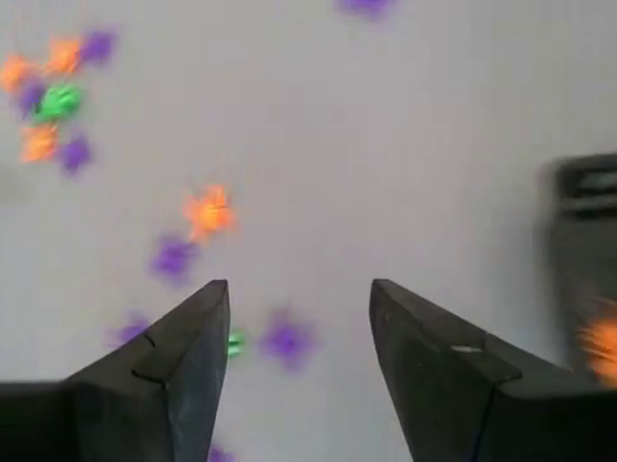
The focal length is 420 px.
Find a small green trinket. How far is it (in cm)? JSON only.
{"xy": [57, 107], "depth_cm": 28.6}
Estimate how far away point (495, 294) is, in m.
0.203
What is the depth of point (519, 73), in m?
0.216
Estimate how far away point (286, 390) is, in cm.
22.2
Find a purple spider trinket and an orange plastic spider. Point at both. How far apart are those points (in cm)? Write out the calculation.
Purple spider trinket: at (286, 342), depth: about 22.6 cm
Orange plastic spider: at (208, 212), depth: about 24.9 cm
Offset across the image: about 8.4 cm
Depth offset = 24.9 - 22.6 = 2.3 cm
Straight-line distance = sqrt(offset across the image^2 + depth offset^2) = sqrt(8.4^2 + 2.3^2) = 8.7 cm
